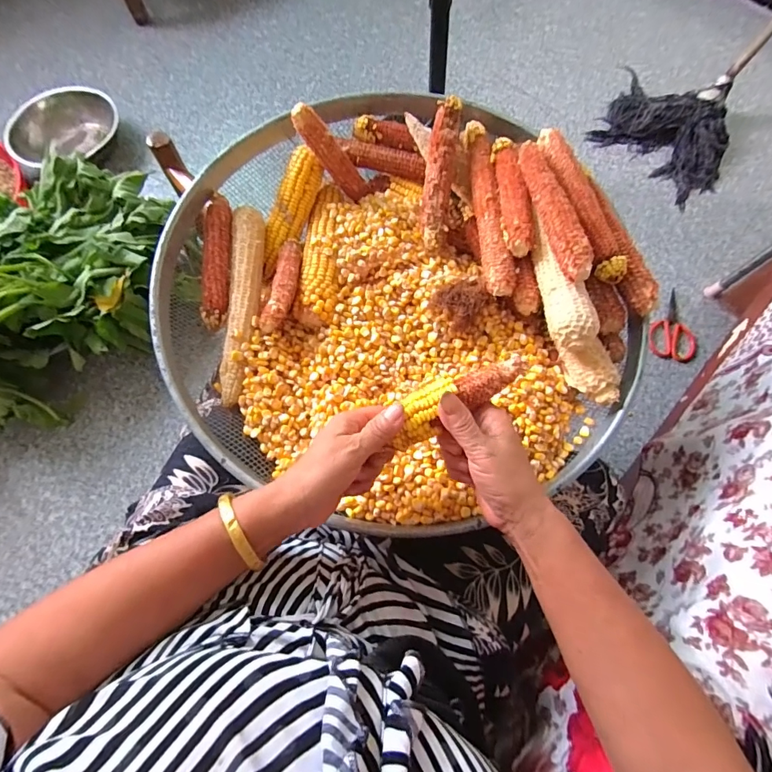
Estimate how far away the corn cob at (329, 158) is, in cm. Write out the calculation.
Edge pixels: (294, 105), (361, 198)
True size: about 13.3 cm
Apparent size = sqrt((361 - 294)^2 + (198 - 105)^2) = 115 px
Focal length: about 410 px
Distance = focal length * true size / apparent size = 410 * 13.3 / 115 = 47.4 cm
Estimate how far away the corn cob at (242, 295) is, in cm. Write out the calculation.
Edge pixels: (249, 206), (232, 407)
True size: about 22.3 cm
Apparent size = sqrt((249 - 232)^2 + (407 - 206)^2) = 202 px
Distance = focal length * true size / apparent size = 410 * 22.3 / 202 = 45.3 cm
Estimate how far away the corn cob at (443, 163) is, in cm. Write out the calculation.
Edge pixels: (448, 97), (432, 249)
True size: about 17.9 cm
Apparent size = sqrt((448 - 432)^2 + (249 - 97)^2) = 153 px
Distance = focal length * true size / apparent size = 410 * 17.9 / 153 = 48.0 cm
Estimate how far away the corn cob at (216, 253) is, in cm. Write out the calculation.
Edge pixels: (218, 193), (215, 329)
True size: about 15.2 cm
Apparent size = sqrt((218 - 215)^2 + (329 - 193)^2) = 136 px
Distance = focal length * true size / apparent size = 410 * 15.2 / 136 = 45.8 cm
